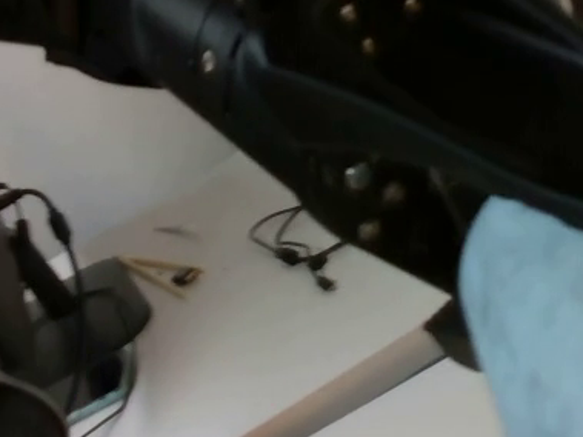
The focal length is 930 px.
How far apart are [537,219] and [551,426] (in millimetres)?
36

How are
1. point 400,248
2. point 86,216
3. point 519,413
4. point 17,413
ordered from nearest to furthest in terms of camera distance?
point 519,413
point 400,248
point 17,413
point 86,216

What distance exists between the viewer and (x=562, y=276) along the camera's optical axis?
0.438 ft

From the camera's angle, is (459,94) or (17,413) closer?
(459,94)

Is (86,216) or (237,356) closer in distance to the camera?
(237,356)

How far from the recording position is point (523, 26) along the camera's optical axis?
0.517ft

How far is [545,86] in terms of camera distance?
0.503 ft

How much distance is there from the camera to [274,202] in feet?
3.386

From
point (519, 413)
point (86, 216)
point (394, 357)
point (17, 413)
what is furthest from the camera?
point (86, 216)

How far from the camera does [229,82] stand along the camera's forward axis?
239mm

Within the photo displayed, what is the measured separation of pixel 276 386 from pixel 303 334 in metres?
0.063

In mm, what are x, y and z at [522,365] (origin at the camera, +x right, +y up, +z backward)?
(34, -22, -135)

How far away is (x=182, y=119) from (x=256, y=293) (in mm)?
457

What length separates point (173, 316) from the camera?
0.911 meters

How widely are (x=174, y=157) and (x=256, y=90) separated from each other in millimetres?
1104

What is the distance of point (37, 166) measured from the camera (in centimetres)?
126.0

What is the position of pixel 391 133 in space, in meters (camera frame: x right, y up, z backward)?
(0.018, 0.015, -0.169)

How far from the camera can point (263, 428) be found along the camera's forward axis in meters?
0.681

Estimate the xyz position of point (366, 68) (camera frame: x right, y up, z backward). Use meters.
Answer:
(0.014, 0.028, -0.178)

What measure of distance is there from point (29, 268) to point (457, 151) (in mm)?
847

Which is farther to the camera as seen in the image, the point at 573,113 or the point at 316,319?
the point at 316,319

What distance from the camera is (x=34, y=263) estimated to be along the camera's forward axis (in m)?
0.952
